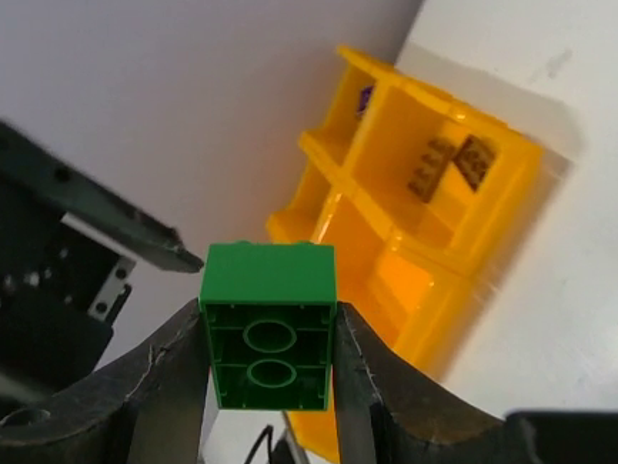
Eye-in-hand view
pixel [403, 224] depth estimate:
50.4 cm
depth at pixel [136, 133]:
68.9 cm
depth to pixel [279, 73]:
70.6 cm
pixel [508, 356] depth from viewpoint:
45.8 cm
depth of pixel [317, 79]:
72.6 cm
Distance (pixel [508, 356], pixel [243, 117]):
43.8 cm
